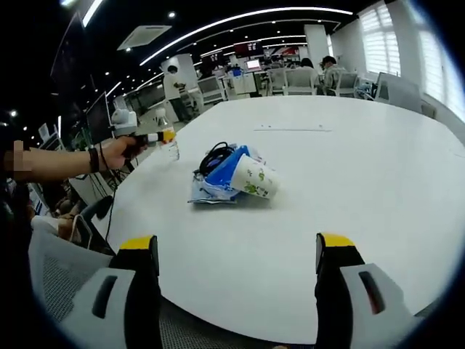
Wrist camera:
(1) Can you tell how far the paper cup seen at column 254, row 178 is from the camera?
Solution: 25.9cm
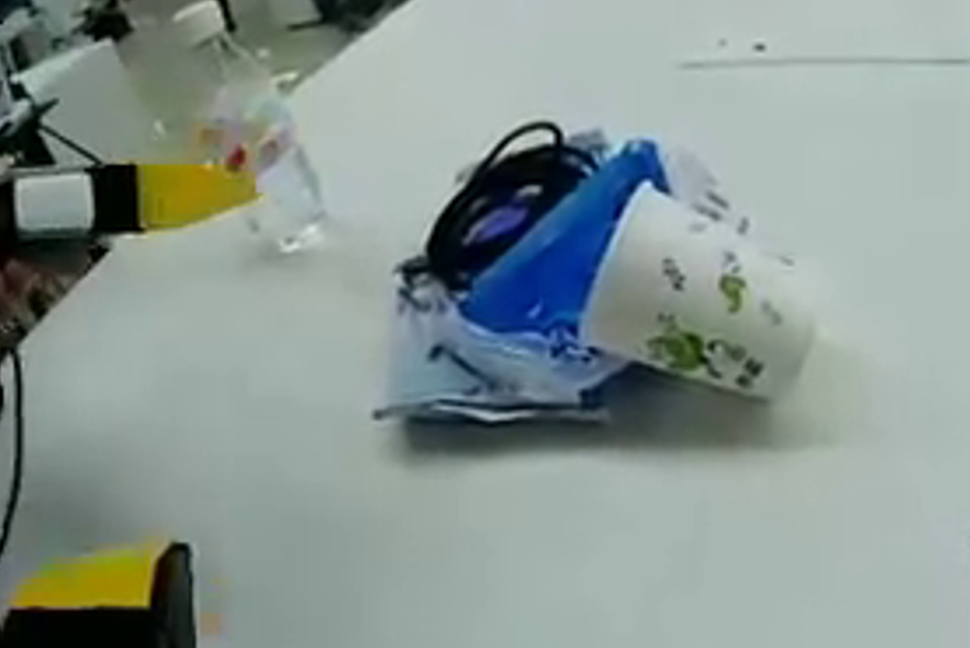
(2) Can you tell how far the bottle seen at column 239, row 124 is from the camera?
Solution: 42.6cm
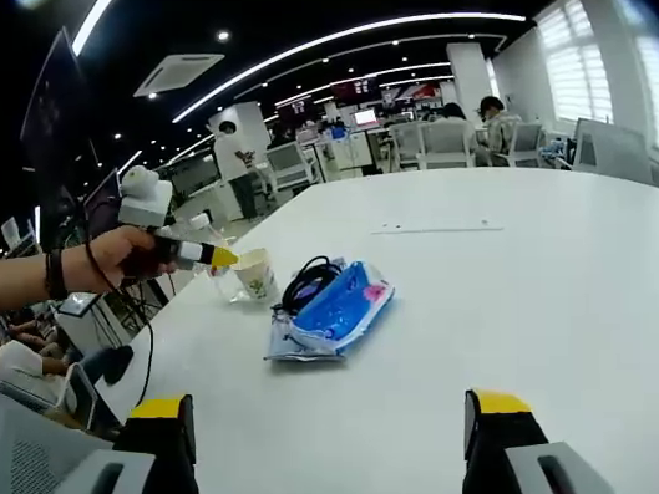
(3) Can you tell how far the cup seen at column 253, row 268 is from the camera?
Solution: 41.2cm
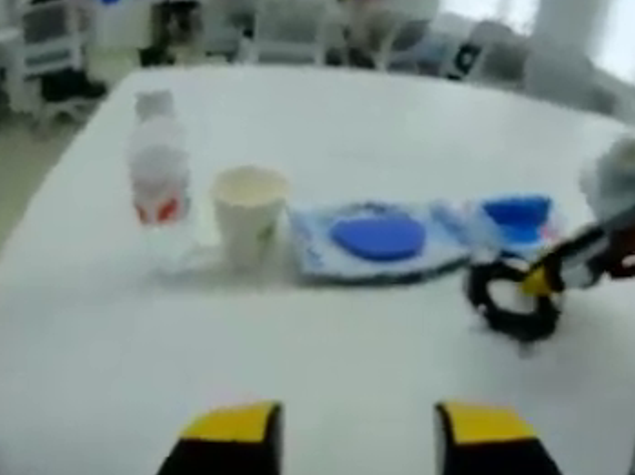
(4) Can you tell how far the paper cup seen at column 248, row 193 is from the camera?
Solution: 33.9cm
